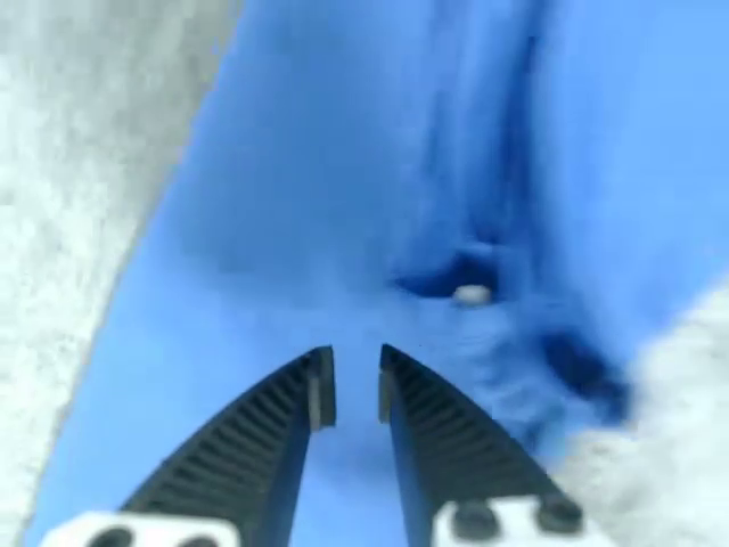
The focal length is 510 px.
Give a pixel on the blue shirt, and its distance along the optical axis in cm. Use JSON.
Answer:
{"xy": [341, 171], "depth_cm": 13.2}

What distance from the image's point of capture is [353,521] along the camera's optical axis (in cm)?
18.2

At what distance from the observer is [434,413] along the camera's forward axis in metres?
0.106

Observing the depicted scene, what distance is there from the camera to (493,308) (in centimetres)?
14.9

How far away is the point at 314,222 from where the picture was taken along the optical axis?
13.8 centimetres

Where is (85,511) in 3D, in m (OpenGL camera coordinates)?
(-0.097, -0.083, -0.180)

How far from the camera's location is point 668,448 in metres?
0.170

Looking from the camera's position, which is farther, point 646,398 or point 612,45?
point 646,398

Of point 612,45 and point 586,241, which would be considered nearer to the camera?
point 612,45

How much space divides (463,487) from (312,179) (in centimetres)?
8.2

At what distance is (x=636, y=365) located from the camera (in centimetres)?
15.7

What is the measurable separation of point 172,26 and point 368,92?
0.155 ft

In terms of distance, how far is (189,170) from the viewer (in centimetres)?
13.2

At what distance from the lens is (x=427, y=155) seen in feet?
0.429

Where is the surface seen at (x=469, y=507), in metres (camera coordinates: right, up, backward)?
(0.016, -0.035, -0.077)

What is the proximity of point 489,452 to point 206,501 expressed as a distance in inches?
1.93

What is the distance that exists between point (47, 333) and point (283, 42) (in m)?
0.108
